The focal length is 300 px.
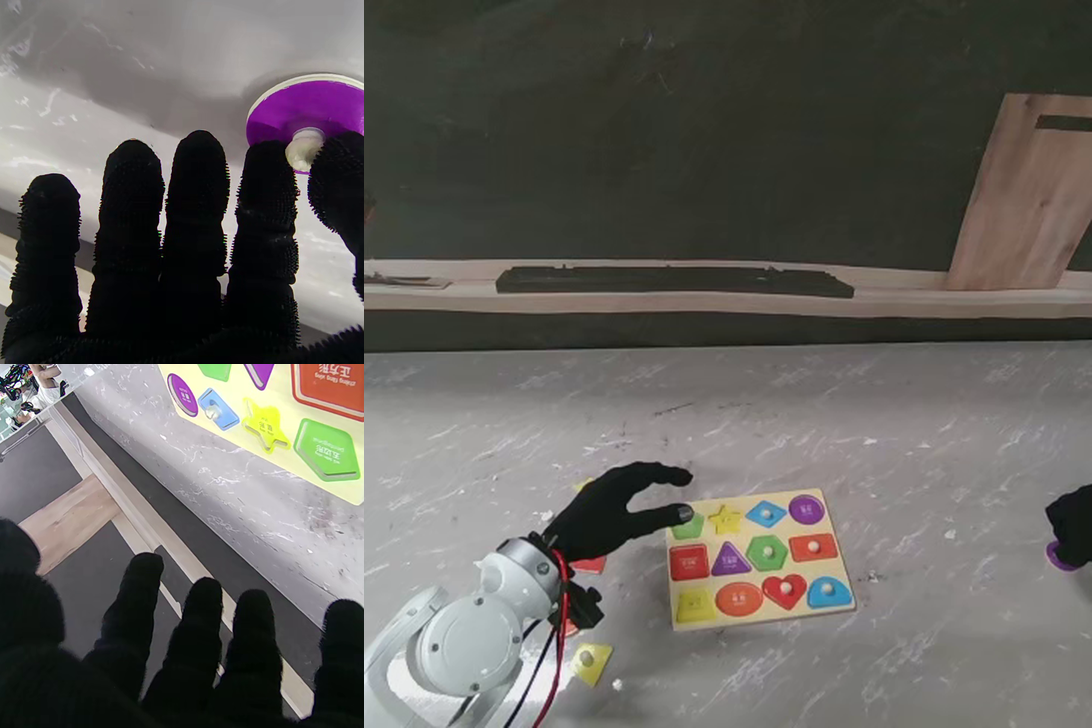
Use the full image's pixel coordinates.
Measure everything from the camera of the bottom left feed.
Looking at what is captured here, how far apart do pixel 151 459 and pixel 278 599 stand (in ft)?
1.188

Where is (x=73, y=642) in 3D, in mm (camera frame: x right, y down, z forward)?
(-225, 198, 596)

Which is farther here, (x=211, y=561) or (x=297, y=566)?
(x=211, y=561)

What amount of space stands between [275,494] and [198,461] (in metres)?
0.149

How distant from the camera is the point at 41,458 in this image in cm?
89.7

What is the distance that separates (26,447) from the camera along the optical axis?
0.939 meters

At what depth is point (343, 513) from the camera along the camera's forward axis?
24.4 cm

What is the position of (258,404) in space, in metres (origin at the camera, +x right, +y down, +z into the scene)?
(0.055, -0.103, 0.223)

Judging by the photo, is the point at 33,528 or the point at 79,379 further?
the point at 33,528

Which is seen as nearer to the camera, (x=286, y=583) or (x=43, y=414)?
(x=286, y=583)

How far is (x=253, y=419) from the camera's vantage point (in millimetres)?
242

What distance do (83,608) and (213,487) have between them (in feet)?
1.258

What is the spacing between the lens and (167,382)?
0.317 meters

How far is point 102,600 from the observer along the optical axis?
62.4cm

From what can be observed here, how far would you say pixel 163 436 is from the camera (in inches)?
18.08

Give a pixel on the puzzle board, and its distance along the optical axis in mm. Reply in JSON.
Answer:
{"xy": [362, 488], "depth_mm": 205}

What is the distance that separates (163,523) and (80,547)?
0.216 m

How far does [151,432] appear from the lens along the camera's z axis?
49.7cm
